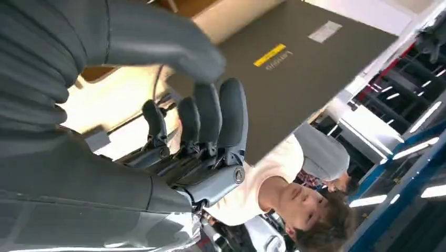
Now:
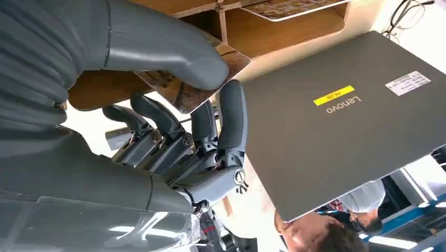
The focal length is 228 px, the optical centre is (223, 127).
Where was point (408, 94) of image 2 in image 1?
[327, 39]
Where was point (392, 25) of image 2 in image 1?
out of view
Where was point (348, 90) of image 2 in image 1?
[281, 47]
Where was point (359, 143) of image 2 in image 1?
[298, 86]
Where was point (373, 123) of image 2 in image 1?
[306, 68]
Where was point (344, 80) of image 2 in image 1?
[274, 40]
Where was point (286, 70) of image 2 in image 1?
[225, 44]
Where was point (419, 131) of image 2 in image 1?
[342, 65]
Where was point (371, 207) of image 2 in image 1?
[340, 172]
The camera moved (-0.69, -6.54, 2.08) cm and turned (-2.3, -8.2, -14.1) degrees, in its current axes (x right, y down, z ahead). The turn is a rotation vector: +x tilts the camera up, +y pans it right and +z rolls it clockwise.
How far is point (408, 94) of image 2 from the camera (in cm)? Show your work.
Same point in image 1: (327, 39)
Lens distortion: small
Corrected for the turn = (327, 39) rotated by (2.3, 8.2, 14.1) degrees = (393, 55)
Parallax in y = 55 - 94 = -39 px
Pixels from centre = 55 - 127 = -72 px
Depth = (focal length × move down - pixels from centre × move ahead) / parallax = (228 × (-6.54) - (-72) × 2.08) / (-39) = (-1491.12 - (-149.76)) / (-39) = -1341.36 / (-39) = 34.4 cm
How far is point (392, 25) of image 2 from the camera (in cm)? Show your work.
Same point in image 1: out of view, so can't triangulate
Depth by eye ≈ 48.1 cm
